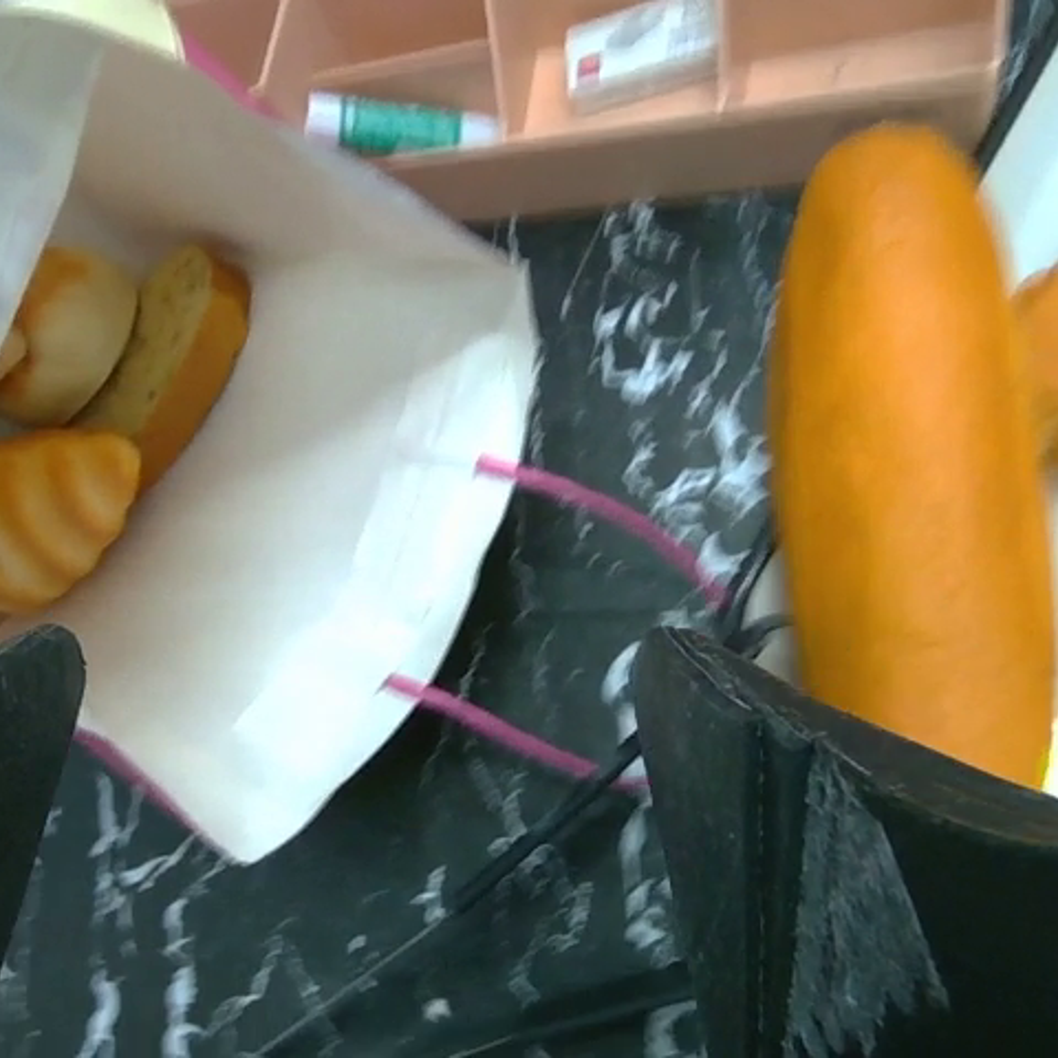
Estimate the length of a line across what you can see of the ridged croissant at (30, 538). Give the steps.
Real span ≈ 7.8 cm
Edges: (11, 614), (59, 430)
Span in pixels = √((59 - 11)² + (614 - 430)²) = 190 px
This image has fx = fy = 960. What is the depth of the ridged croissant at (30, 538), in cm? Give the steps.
Distance from the camera = focal length · real span / span in pixels = 960 · 7.8 / 190 = 39.4 cm
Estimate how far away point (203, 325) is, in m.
0.395
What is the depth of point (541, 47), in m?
0.365
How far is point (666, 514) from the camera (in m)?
0.325
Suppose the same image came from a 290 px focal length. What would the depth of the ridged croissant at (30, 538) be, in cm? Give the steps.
Distance from the camera = focal length · real span / span in pixels = 290 · 7.8 / 190 = 11.9 cm
